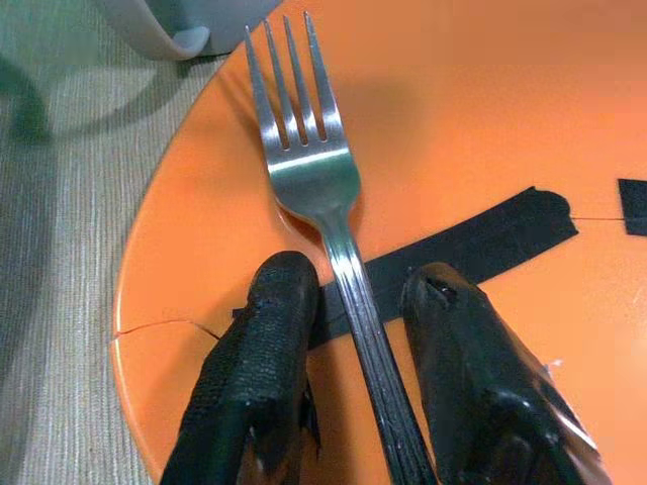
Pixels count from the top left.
- Check the photo: how much farther is pixel (591, 136) than pixel (479, 382)? In centimetres, please.
- roughly 5.9 centimeters
- Seen from the camera, which is farther off, pixel (512, 343) or pixel (531, 308)?
- pixel (531, 308)
- what depth is pixel (257, 140) at
In centimetres, please.
- roughly 12.3 centimeters
- How far is pixel (254, 210) from me, looking through this camera? In centimetres, please.
- roughly 11.5 centimeters
- Tell me the distance from the viewpoint to pixel (491, 376). In centimetres, please.
- roughly 6.1 centimeters
- Measure how far pixel (591, 136) and pixel (512, 343) are from each other. In centimetres, please.
- roughly 8.6 centimeters
- how far between pixel (479, 382) and pixel (531, 308)
In centimetres, please.
- roughly 5.1 centimeters
